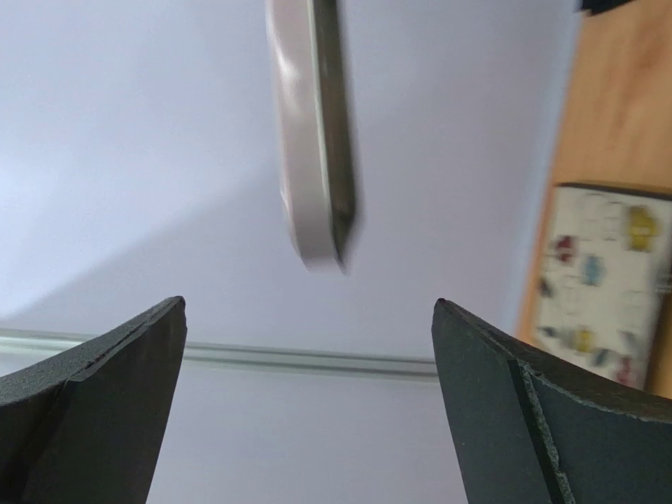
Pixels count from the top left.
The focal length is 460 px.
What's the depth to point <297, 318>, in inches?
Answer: 29.8in
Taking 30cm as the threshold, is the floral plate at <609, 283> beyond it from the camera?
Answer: yes
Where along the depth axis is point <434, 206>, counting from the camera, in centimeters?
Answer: 70.4cm
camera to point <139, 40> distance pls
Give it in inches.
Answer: 25.0in
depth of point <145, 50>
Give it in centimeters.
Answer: 63.9cm
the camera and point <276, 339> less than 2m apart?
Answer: yes
